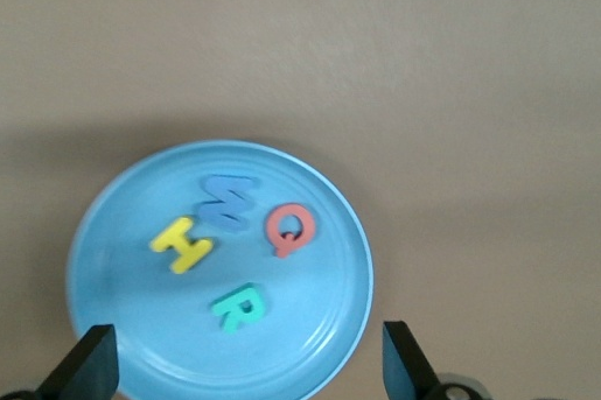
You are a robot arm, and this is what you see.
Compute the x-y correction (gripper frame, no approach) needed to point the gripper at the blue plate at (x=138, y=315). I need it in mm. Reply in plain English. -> In gripper coordinates, pointing the fingers straight at the blue plate at (x=138, y=315) calls for a shift of 86 millimeters left and 62 millimeters down.
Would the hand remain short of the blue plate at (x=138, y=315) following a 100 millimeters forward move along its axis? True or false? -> true
